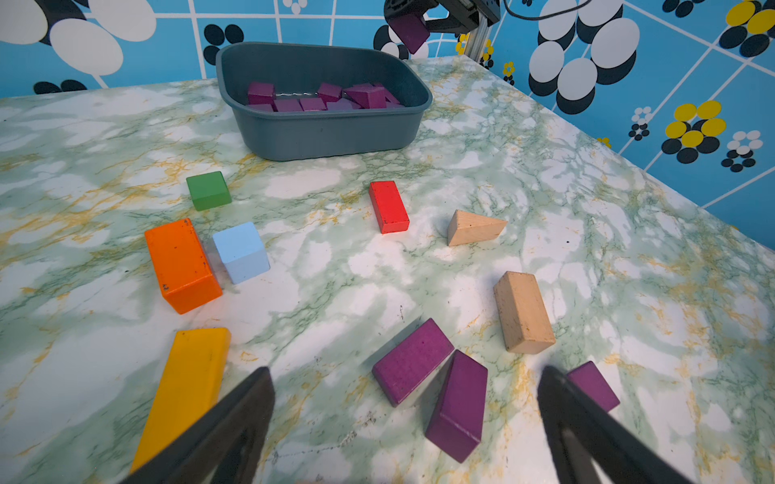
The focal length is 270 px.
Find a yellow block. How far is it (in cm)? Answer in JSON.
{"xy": [189, 387], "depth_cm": 16.3}
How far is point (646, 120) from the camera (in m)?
0.540
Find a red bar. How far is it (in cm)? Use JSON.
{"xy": [383, 190], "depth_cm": 30.6}
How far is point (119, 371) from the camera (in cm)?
17.3
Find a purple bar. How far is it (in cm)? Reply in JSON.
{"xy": [413, 360], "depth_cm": 20.2}
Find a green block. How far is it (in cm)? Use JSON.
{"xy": [208, 188], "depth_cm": 25.6}
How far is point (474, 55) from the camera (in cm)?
73.8
